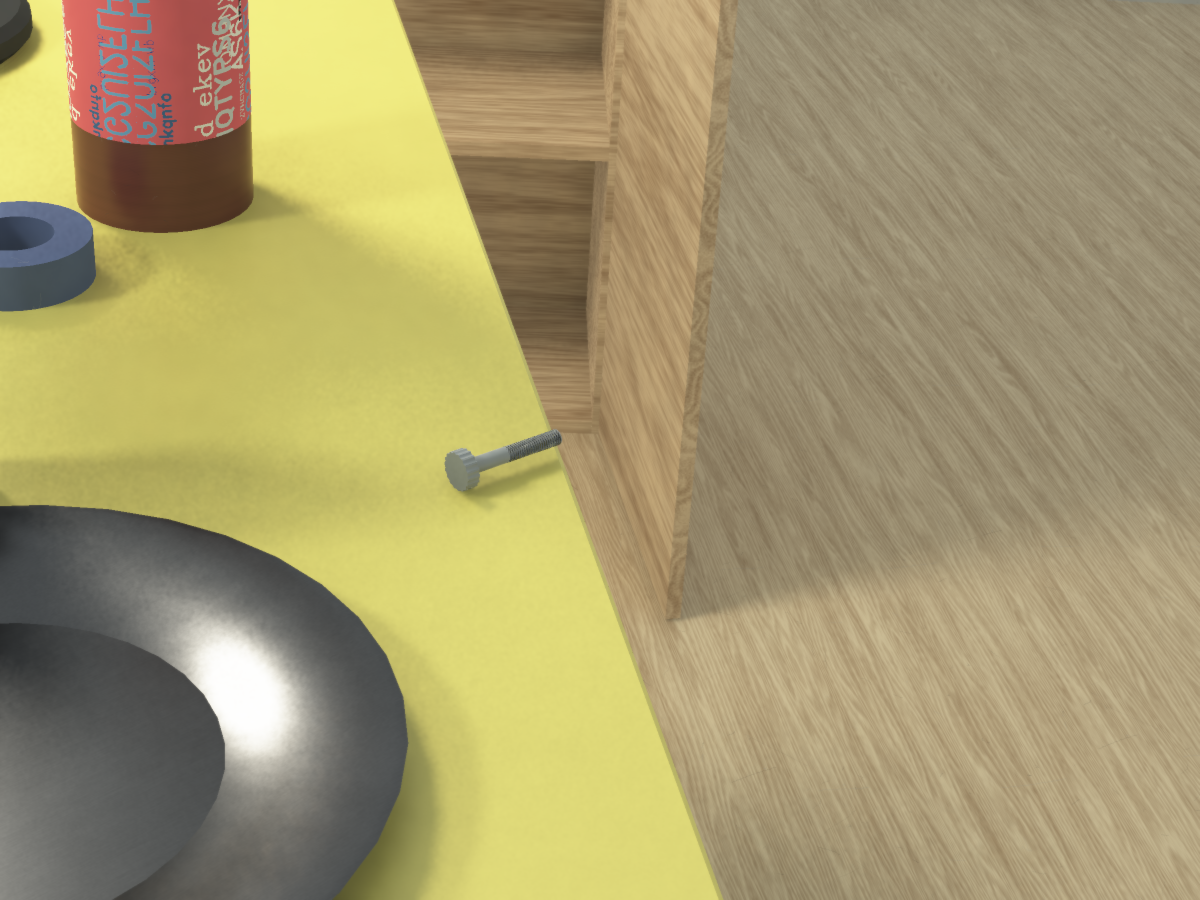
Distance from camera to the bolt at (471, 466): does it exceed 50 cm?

yes

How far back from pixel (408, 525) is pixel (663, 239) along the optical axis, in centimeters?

115.6

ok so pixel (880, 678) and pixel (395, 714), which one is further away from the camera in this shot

pixel (880, 678)

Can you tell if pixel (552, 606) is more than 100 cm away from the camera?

no

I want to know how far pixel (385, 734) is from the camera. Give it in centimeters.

59.4

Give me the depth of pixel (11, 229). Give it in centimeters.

85.9

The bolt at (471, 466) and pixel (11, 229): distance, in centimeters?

25.5

